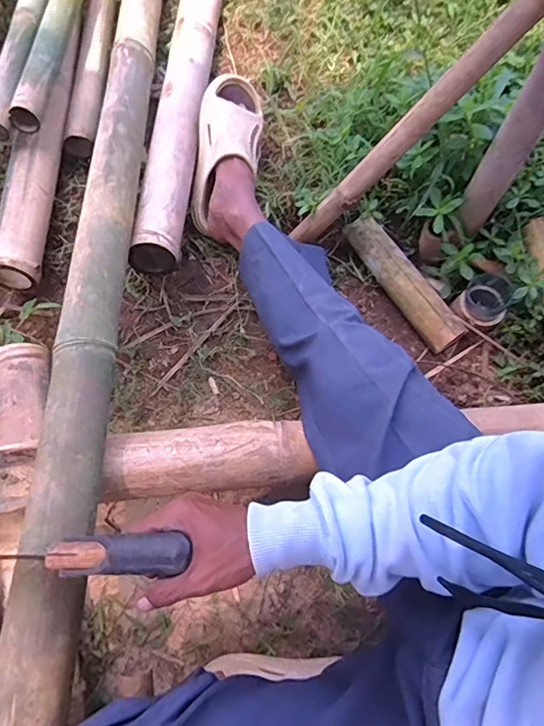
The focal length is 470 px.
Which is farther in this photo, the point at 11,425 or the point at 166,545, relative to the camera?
the point at 11,425

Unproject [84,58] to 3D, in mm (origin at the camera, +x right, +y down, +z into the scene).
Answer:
(-363, -590, 919)

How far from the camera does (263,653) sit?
2.151 feet

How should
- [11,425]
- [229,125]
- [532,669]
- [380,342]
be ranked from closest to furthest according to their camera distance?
[532,669] → [380,342] → [11,425] → [229,125]

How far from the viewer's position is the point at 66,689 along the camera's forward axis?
451mm

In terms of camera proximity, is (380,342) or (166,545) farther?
(380,342)

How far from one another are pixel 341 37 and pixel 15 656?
1.116 meters

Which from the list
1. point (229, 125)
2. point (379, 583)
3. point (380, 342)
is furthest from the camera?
point (229, 125)

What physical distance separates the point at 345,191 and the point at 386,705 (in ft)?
2.181

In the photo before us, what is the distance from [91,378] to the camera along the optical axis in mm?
584

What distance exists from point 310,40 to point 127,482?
0.904m

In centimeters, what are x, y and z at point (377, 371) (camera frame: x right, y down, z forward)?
(12.9, 1.0, 58.2)

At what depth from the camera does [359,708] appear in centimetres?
40.1

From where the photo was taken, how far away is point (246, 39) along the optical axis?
0.962 meters

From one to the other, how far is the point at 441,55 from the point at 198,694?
1100 mm

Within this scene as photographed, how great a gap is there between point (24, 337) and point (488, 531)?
2.489ft

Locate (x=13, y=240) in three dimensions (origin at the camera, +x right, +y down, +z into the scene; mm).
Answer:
(-421, -199, 772)

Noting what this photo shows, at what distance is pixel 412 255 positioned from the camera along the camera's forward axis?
878 mm

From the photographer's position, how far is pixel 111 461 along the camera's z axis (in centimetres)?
60.7

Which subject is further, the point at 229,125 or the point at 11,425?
the point at 229,125

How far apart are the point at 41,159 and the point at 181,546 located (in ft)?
2.485

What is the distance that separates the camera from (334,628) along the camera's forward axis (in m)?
0.685

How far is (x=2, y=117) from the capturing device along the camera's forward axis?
0.771 meters
